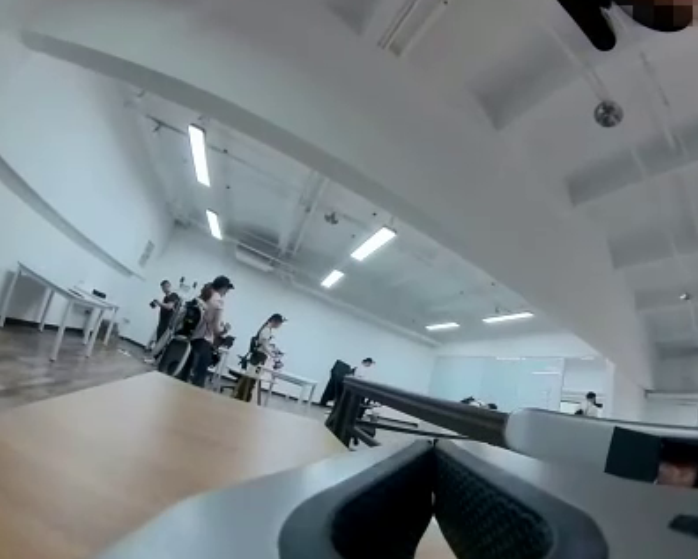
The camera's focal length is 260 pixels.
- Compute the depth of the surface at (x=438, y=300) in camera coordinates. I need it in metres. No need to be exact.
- 6.48 metres
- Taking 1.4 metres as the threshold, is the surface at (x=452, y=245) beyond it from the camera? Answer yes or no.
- yes
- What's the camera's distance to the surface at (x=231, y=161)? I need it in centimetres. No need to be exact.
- 434 centimetres
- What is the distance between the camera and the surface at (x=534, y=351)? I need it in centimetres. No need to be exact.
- 470 centimetres
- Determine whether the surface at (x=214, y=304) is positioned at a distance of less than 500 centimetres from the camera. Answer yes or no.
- yes
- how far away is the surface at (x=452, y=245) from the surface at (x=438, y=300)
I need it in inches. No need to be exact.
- 184 inches
